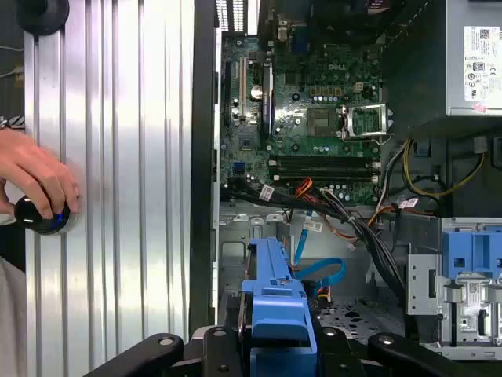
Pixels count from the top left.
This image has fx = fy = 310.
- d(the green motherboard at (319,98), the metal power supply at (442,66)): 16.6 cm
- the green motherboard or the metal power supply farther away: the green motherboard
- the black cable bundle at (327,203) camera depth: 40.5 cm
